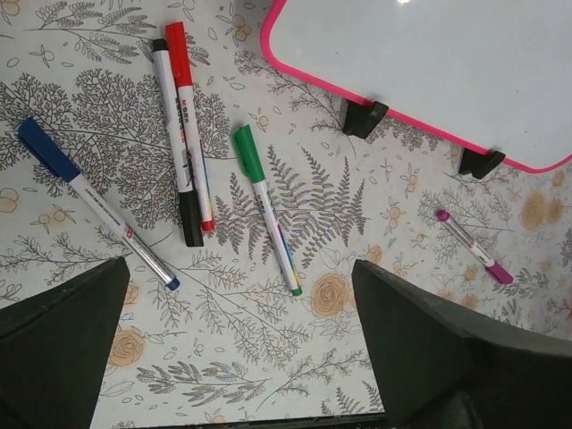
Stitching this image onto the right end of a panorama, would the blue-capped marker at (37, 142) sit nearer the stitch line than the far edge?
yes
Would choosing the green-capped marker at (243, 136) be an error if the request was for whichever of the green-capped marker at (243, 136) and the blue-capped marker at (37, 142) is further right in the image?
no
